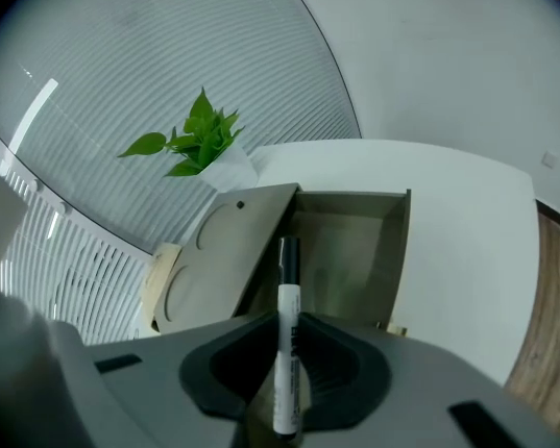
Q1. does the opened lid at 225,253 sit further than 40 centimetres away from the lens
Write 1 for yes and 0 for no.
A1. 0

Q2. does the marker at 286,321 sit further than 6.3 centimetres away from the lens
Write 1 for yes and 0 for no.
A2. 1

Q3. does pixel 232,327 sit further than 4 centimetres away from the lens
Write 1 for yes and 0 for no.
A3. 1

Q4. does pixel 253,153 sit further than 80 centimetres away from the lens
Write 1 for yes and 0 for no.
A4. 0

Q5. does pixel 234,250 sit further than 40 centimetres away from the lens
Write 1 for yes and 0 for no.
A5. 0

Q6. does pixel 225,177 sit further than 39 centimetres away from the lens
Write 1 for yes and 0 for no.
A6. 0

